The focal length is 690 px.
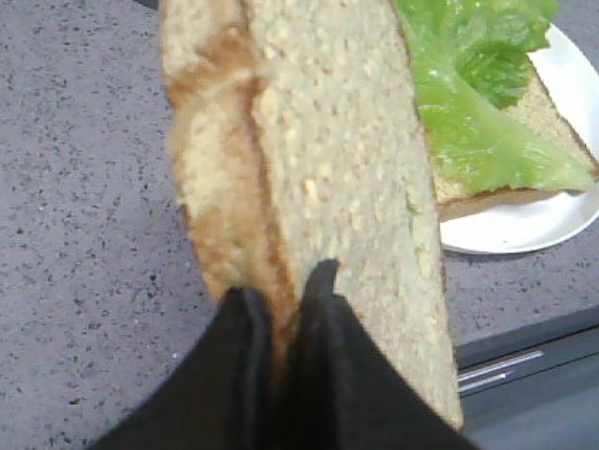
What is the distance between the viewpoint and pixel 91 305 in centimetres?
29.4

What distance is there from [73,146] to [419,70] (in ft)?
0.566

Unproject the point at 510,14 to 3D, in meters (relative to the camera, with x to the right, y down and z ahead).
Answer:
(0.110, -0.110, 0.361)

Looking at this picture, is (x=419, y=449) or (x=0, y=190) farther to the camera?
(x=0, y=190)

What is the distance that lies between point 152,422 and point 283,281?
40 millimetres

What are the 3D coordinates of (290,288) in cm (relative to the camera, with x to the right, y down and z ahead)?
(-0.2, 1.0, 11.4)

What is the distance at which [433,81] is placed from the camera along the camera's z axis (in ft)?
1.121

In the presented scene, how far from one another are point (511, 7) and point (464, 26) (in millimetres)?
29

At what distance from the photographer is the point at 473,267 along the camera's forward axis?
13.52 inches

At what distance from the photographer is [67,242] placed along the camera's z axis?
30.4 cm

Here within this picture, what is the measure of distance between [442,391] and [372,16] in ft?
0.299

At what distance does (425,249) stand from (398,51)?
4.9 cm

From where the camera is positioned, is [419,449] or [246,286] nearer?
[419,449]

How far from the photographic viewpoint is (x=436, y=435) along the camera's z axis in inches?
3.13

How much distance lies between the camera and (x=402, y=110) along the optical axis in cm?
16.6

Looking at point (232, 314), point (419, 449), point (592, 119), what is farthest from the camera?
point (592, 119)

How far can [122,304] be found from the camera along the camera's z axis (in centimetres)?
29.7

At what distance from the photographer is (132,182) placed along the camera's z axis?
0.324 meters

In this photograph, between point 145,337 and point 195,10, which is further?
point 145,337

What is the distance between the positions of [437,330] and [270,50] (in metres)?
0.089

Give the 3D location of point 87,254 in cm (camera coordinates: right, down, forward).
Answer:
(-9.2, 1.3, 30.3)

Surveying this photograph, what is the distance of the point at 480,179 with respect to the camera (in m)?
0.340

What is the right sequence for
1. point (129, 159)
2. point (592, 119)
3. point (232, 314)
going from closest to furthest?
point (232, 314) < point (129, 159) < point (592, 119)
